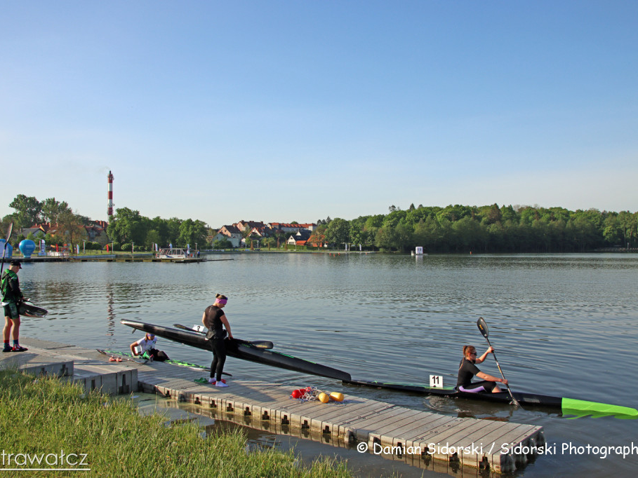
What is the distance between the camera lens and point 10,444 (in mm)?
6463

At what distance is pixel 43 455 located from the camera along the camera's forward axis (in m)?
6.28

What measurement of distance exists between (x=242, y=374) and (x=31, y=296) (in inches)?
1213

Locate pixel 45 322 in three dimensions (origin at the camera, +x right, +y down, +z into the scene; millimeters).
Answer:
(-14027, 4323, 25132)

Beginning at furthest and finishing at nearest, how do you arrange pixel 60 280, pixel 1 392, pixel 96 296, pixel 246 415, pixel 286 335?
pixel 60 280
pixel 96 296
pixel 286 335
pixel 246 415
pixel 1 392

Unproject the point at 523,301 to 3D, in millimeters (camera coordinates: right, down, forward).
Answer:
(14264, 4355, 33833)

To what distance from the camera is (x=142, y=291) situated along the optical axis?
41.8 metres

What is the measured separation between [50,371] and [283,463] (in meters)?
7.17

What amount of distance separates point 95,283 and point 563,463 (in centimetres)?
4945

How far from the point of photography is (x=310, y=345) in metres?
19.2

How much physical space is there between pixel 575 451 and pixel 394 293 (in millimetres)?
30612

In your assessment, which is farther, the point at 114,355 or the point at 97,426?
the point at 114,355

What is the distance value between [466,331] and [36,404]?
1811cm

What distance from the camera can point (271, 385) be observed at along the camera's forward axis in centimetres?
1208

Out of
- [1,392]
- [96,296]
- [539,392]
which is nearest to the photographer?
[1,392]

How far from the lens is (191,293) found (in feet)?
134

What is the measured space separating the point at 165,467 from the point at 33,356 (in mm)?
8287

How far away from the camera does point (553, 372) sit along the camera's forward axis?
1527cm

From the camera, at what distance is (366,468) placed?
8092mm

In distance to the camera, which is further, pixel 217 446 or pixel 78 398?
pixel 78 398

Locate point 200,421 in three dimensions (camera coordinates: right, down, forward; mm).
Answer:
(-2466, 3808, 10139)

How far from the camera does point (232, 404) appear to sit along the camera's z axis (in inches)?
419

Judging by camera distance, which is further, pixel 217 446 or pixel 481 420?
pixel 481 420
